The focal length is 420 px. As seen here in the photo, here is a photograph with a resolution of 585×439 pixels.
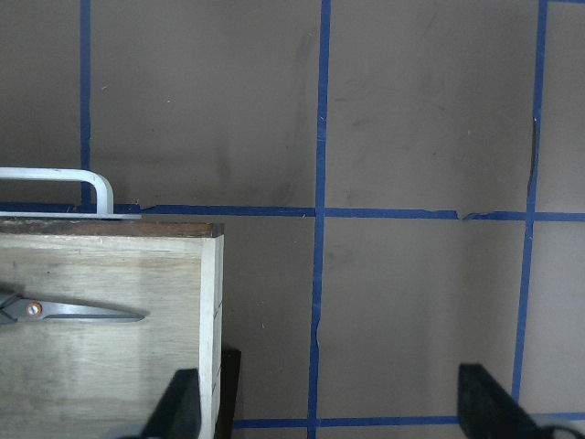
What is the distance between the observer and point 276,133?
0.449 meters

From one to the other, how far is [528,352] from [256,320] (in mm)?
319

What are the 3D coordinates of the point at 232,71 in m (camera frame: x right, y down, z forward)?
(-0.063, -0.155, 0.440)

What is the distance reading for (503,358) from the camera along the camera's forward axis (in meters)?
0.491

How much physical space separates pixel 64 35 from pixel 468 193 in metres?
0.455

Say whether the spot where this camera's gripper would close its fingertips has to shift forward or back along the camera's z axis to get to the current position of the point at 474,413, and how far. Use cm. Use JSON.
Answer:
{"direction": "back", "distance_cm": 2.9}

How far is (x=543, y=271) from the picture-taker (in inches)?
19.09

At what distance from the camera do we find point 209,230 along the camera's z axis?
10.76 inches

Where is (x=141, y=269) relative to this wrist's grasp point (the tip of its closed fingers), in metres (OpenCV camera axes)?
(-0.132, -0.020, 0.172)

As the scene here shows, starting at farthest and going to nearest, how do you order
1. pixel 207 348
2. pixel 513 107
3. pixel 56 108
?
pixel 513 107 > pixel 56 108 > pixel 207 348

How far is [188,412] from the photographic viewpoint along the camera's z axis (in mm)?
131

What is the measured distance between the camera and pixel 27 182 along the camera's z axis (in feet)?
1.432

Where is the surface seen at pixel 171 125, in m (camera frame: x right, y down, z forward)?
(-0.127, -0.099, 0.441)

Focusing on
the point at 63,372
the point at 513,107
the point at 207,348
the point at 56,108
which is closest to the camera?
the point at 207,348

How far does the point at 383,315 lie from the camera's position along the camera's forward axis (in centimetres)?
47.6

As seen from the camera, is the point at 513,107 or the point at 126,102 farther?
the point at 513,107

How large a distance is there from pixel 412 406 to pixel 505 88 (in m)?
0.372

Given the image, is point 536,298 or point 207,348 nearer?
point 207,348

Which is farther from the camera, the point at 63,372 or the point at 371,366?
the point at 371,366

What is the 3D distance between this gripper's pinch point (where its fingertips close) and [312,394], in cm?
34.7

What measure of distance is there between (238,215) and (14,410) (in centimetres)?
25.4

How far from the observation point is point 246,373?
471 mm

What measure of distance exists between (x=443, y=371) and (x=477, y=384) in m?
0.396

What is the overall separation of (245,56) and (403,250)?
0.879ft

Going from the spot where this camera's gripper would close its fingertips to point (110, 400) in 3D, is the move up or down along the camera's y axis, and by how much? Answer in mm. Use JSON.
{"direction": "down", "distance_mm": 83}

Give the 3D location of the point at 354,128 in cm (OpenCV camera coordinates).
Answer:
(6.5, -9.9, 45.5)

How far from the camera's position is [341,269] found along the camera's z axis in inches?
18.42
